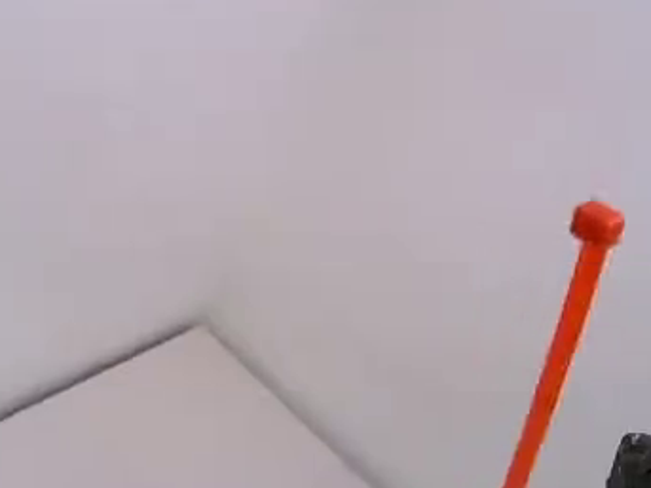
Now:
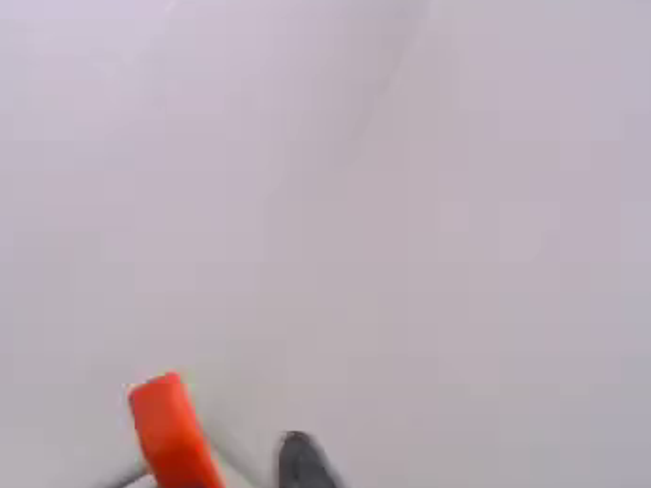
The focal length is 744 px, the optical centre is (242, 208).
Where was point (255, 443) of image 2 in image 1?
[249, 329]
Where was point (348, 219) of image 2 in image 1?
[359, 115]
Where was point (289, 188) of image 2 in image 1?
[305, 79]
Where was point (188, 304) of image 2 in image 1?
[198, 188]
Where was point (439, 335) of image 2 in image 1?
[440, 235]
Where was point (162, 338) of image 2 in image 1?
[170, 220]
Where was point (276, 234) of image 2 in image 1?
[288, 125]
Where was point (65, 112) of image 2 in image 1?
out of view
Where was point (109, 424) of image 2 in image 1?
[113, 300]
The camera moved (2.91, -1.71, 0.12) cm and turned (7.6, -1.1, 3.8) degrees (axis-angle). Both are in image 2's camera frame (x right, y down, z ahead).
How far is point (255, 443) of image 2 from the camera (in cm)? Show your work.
Same point in image 1: (249, 329)
Lens distortion: small
Without the rotation = (249, 329) rotated by (-7.6, 1.1, -3.8) degrees = (275, 432)
Parallax in x = 275 − 255 = 20 px
Pixels from centre = 275 − 242 = 33 px
Depth = (focal length × move right − pixels from centre × move ahead) / parallax = (744 × 2.91 − 33 × 0.12) / 20 = (2165.04 − 3.96) / 20 = 2161.08 / 20 = 108.1 cm
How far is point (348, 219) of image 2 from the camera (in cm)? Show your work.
Same point in image 1: (359, 115)
Lens distortion: small
Without the rotation = (359, 115) rotated by (-7.6, 1.1, -3.8) degrees = (370, 206)
Parallax in x = 370 − 348 = 22 px
Pixels from centre = 370 − 242 = 128 px
Depth = (focal length × move right − pixels from centre × move ahead) / parallax = (744 × 2.91 − 128 × 0.12) / 22 = (2165.04 − 15.36) / 22 = 2149.68 / 22 = 97.7 cm
